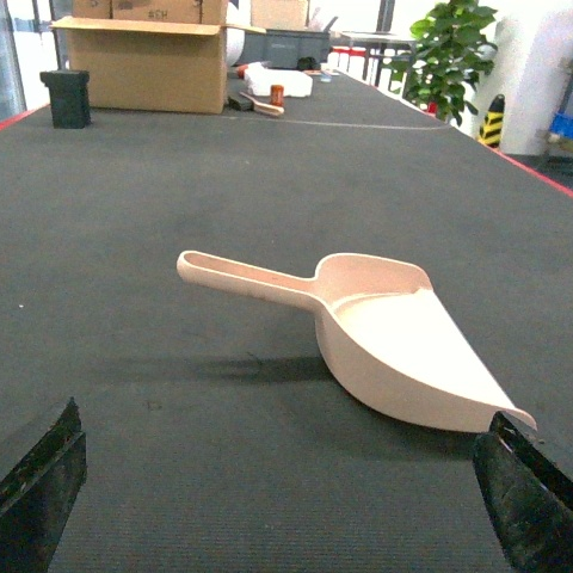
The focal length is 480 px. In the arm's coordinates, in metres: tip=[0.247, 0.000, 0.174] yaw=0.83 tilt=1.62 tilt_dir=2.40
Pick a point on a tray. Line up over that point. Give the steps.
Tray: pixel (381, 333)
Spot straight below the gripper: below the picture
Gap right in the picture ≈ 0.125 m
Gap up in the picture ≈ 0.330 m
Picture right, in the arm's axes = (cos(yaw), sin(yaw)) = (cos(0.83), sin(0.83)) = (0.675, 0.738)
Picture up, in the arm's axes = (-sin(yaw), cos(yaw)) = (-0.738, 0.675)
Move = gap right × picture right + gap up × picture up = 0.125 × (0.675, 0.738) + 0.330 × (-0.738, 0.675) = (-0.159, 0.315) m
Target = tip + move = (0.247, 0.000) + (-0.159, 0.315) = (0.088, 0.315) m
Distance to move = √((-0.159)² + 0.315²) = 0.353 m
Lined up before the move (within 0.02 m)? 0.353 ≥ 0.02, so no
